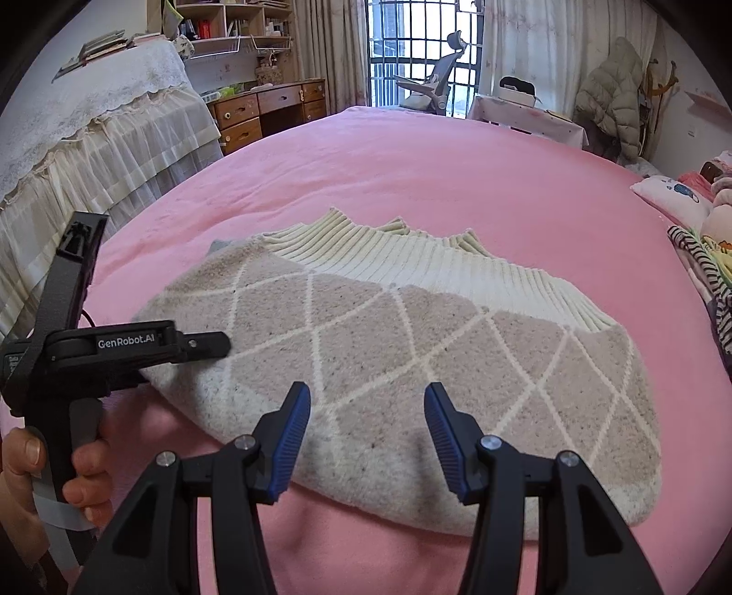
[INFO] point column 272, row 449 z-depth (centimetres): 7.6
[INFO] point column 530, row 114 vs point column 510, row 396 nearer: point column 510, row 396
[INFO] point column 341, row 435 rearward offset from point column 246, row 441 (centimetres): 7.2
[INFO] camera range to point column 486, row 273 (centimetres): 25.9
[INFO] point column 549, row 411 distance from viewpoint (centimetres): 14.9
